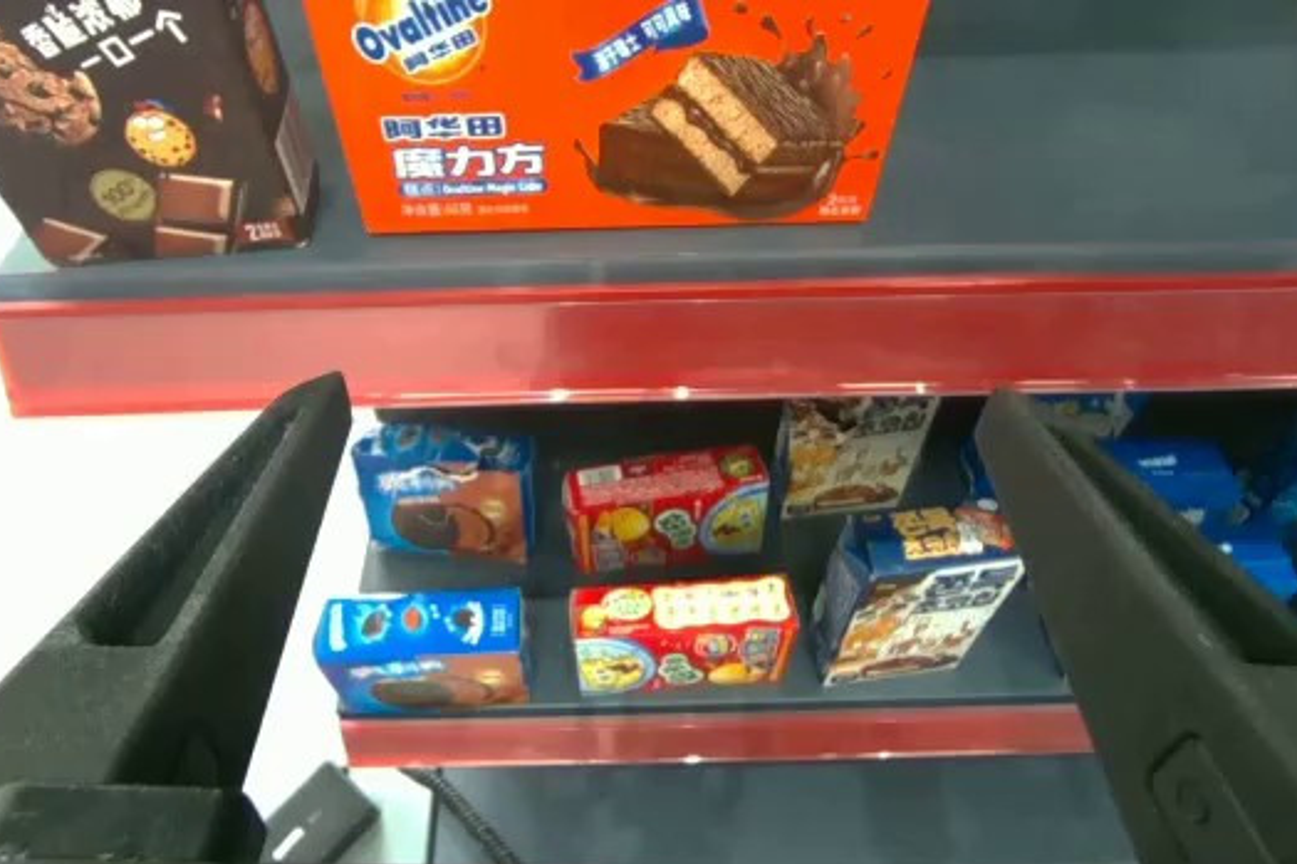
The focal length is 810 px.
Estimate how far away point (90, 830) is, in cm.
6.1
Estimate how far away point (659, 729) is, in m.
0.531
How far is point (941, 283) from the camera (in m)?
0.242
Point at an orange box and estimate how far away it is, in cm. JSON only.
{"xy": [600, 112], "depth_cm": 20.6}
